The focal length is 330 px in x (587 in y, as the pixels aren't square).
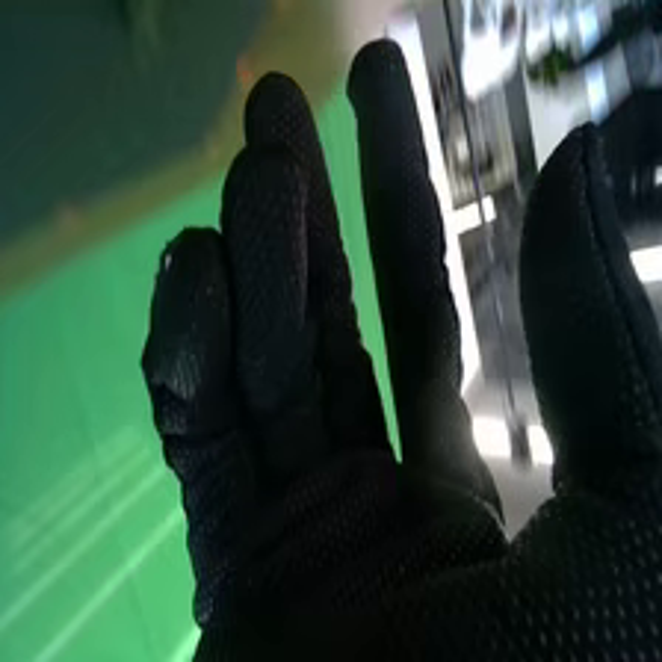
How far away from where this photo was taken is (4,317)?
551 mm

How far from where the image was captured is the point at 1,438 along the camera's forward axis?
0.557 metres
